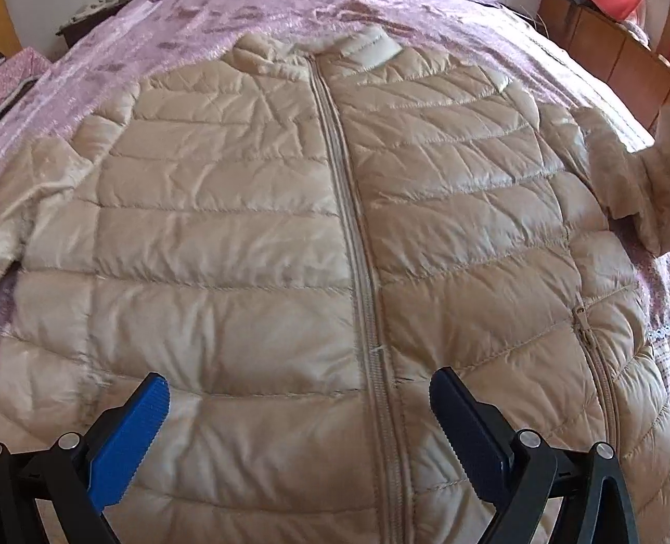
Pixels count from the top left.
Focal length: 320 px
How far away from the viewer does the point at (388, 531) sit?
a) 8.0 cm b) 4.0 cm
a)
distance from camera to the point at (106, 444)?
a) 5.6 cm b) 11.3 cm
a)
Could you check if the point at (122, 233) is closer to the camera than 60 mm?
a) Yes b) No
b)
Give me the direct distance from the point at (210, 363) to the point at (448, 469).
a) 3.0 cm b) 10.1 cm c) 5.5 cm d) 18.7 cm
b)
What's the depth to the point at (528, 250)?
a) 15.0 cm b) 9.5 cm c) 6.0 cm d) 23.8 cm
a)
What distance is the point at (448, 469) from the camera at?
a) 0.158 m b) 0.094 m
b)
